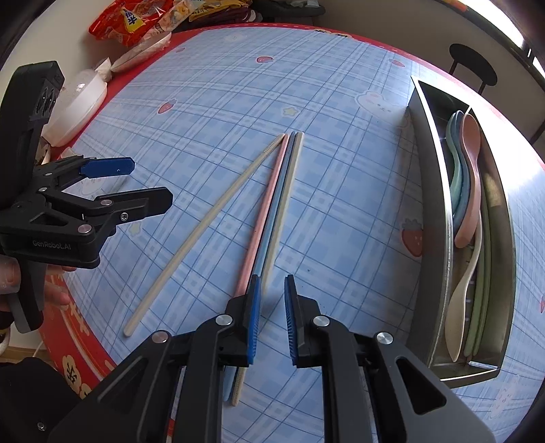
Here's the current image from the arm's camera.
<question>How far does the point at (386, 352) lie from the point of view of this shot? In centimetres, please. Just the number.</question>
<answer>5.5</answer>
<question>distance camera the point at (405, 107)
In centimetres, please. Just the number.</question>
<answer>18.2</answer>
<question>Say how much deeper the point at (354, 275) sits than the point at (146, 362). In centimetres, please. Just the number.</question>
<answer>8.0</answer>
